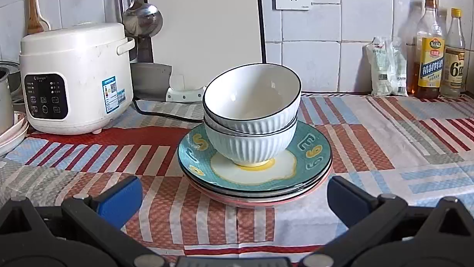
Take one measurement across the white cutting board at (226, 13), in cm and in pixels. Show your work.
True span ≈ 23.2 cm
Endpoints: (163, 21), (261, 10)
Apparent span = √((261 − 163)² + (21 − 10)²) = 99 px
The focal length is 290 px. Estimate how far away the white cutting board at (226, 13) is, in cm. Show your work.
Depth = focal length × true span / apparent span = 290 × 23.2 / 99 = 68.0 cm
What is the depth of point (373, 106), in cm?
60.3
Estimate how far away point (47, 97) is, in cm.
46.6
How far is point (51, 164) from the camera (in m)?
0.433
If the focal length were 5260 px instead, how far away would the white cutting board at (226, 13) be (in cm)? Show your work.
Depth = focal length × true span / apparent span = 5260 × 23.2 / 99 = 1232.6 cm
